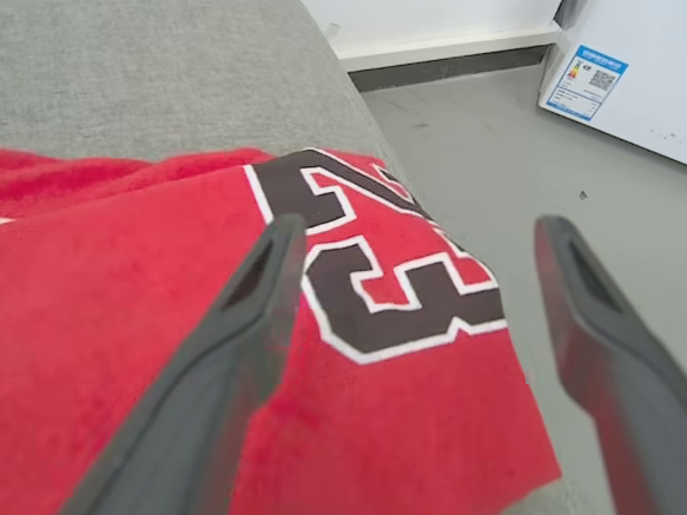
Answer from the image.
What depth does the camera see the spot at pixel (633, 243) at? Use millimetres. Roughly is fine. Leave out the unit. -> 814
Depth reading at the spot at pixel (55, 405)? Use millimetres. Roughly is fine. Leave out the unit. -> 143
For the spot at pixel (225, 371) and the spot at pixel (526, 73), whose distance to the camera is larger? -> spot at pixel (526, 73)
Judging from the image, how far is the spot at pixel (526, 73) from the spot at pixel (157, 487)? Use millimetres. Roughly is fine. Leave out the unit. -> 1035
depth from camera for the spot at pixel (658, 32)
Use millimetres. Roughly is fine. Leave out the unit. -> 721
Tell me the distance from the viewpoint to the spot at pixel (422, 59). Use millimetres. Roughly is fine. Leave out the unit. -> 821
Range to the spot at pixel (157, 487)? Use millimetres. Roughly is fine. Leave out the unit. -> 66
